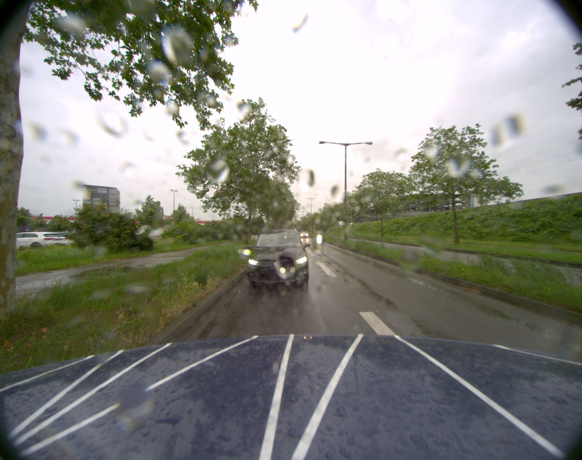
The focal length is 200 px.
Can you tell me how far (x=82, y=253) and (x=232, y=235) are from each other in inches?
985

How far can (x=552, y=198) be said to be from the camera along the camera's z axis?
26.5m

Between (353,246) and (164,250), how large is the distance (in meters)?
14.8

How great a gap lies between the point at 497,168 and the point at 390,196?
1557cm

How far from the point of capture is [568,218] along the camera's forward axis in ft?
67.0

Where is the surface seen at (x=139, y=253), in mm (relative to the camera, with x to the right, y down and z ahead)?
(-10595, 1501, 14160)

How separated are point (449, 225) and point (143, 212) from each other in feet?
159

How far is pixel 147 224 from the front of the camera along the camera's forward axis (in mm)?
27171

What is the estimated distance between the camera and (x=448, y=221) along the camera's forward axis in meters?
38.6

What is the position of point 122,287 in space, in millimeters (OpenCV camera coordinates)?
(-3929, 1275, 4742)

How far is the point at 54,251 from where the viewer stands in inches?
479

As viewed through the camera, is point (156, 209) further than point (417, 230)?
No

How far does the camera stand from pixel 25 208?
32847 mm

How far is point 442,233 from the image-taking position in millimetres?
35092

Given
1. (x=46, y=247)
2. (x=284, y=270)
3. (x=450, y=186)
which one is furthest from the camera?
(x=450, y=186)

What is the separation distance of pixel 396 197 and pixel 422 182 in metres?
9.74

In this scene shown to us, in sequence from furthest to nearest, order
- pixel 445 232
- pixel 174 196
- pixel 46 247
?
pixel 174 196
pixel 445 232
pixel 46 247

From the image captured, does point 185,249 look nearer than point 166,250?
No

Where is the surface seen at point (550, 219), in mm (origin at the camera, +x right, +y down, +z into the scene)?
(28454, -1432, 22465)

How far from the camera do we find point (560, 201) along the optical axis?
2354 centimetres

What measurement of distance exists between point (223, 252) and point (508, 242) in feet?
95.2

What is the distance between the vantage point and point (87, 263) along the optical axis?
33.7 ft

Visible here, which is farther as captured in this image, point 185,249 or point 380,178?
point 380,178
